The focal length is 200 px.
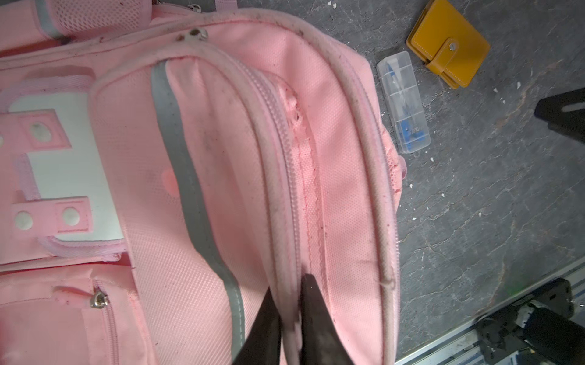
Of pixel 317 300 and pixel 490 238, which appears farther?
pixel 490 238

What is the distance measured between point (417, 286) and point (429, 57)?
1.047ft

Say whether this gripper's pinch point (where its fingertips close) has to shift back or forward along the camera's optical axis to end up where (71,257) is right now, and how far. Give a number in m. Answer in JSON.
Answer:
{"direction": "forward", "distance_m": 0.064}

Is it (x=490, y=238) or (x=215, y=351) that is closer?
(x=215, y=351)

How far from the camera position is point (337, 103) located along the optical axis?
0.089 metres

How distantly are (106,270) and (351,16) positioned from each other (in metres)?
0.372

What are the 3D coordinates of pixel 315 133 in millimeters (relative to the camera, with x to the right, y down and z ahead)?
(11, -17, 93)

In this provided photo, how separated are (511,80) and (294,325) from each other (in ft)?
1.574

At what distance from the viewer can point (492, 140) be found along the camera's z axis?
330mm

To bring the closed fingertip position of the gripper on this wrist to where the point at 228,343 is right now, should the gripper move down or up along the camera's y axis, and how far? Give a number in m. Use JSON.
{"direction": "down", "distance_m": 0.041}

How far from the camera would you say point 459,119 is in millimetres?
317

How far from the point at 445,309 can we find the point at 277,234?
1.334ft

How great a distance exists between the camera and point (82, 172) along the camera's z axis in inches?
5.91

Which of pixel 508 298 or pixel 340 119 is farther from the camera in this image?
pixel 508 298

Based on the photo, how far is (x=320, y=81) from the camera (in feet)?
0.299

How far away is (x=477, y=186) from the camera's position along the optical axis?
32.9 centimetres

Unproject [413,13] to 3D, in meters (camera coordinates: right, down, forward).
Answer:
(0.176, -0.216, 0.294)

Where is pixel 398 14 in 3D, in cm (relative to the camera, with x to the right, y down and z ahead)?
(15.1, -21.1, 29.0)

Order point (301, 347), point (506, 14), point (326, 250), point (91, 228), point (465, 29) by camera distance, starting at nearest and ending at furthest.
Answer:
1. point (301, 347)
2. point (326, 250)
3. point (91, 228)
4. point (465, 29)
5. point (506, 14)

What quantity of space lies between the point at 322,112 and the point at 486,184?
0.391 meters

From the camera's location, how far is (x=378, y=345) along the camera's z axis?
108 mm

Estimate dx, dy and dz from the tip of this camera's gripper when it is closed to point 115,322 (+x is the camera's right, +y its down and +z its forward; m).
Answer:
(-0.137, 0.058, 0.065)

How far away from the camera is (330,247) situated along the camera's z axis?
107 millimetres

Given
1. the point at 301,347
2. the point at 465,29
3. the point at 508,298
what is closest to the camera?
the point at 301,347

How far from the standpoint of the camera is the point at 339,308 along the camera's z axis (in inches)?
4.31

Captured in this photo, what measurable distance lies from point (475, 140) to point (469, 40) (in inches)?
5.44

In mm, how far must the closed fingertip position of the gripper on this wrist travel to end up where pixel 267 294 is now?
20
